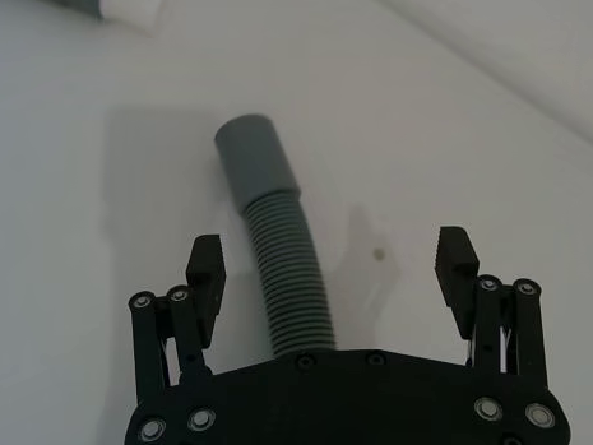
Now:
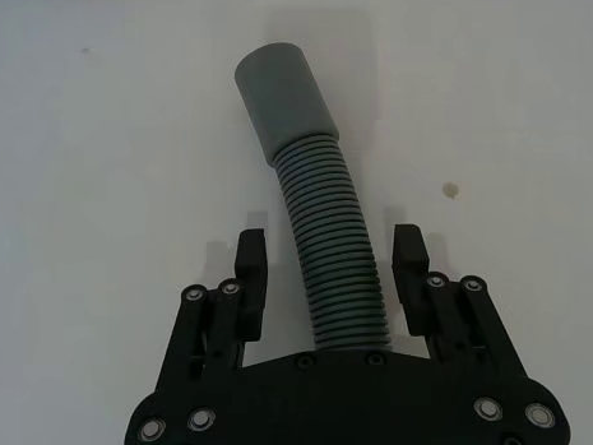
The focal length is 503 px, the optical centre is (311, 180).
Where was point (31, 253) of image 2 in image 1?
out of view
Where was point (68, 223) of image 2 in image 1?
[35, 244]
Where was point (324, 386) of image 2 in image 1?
on the gripper
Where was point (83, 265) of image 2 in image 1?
[46, 286]
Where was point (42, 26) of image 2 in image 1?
[28, 60]
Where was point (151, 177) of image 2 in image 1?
[125, 212]
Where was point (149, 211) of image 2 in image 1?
[120, 241]
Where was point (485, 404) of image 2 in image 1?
on the gripper
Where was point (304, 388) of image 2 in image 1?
on the gripper
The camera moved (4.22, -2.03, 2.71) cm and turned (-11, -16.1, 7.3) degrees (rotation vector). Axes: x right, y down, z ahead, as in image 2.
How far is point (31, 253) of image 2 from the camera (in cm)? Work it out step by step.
Match in image 1: out of view, so can't triangulate
Estimated depth ≈ 17.7 cm
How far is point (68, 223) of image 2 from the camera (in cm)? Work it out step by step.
Match in image 1: (35, 244)
Lens distortion: small
Corrected for the turn = (35, 244) rotated by (11, 16.1, -7.3) degrees = (203, 168)
Disparity in x = 203 - 68 = 135 px
Pixels from centre = 203 - 311 = -108 px
Depth = (focal length · move right - pixels from centre · move ahead) / disparity = (503 · 4.22 - (-108) · 2.71) / 135 = (2122.66 - (-292.68)) / 135 = 2415.34 / 135 = 17.9 cm
